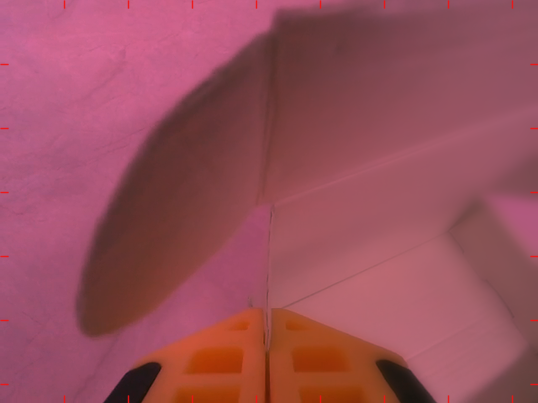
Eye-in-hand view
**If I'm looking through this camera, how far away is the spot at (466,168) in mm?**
140 mm

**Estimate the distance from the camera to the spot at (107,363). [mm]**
172 mm

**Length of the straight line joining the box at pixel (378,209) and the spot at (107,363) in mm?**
158 mm

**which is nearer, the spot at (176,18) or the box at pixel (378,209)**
The box at pixel (378,209)

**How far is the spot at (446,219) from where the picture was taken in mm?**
195 mm

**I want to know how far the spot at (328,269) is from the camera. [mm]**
176 mm

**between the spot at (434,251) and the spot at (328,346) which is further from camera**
The spot at (434,251)

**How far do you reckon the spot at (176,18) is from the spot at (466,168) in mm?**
263 mm

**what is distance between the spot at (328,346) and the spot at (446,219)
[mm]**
158 mm

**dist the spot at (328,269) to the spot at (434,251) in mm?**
84 mm

